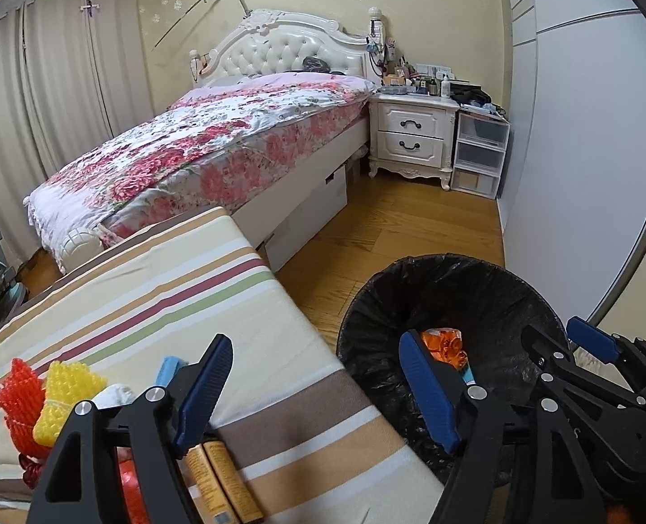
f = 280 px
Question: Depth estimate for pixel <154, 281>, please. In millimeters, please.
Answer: 233

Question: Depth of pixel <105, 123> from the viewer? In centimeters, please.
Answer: 185.4

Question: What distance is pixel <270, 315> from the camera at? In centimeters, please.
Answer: 19.4

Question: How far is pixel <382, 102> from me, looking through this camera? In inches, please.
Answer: 55.7

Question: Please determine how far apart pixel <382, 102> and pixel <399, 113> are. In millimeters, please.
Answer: 121

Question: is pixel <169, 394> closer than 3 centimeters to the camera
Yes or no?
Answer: No

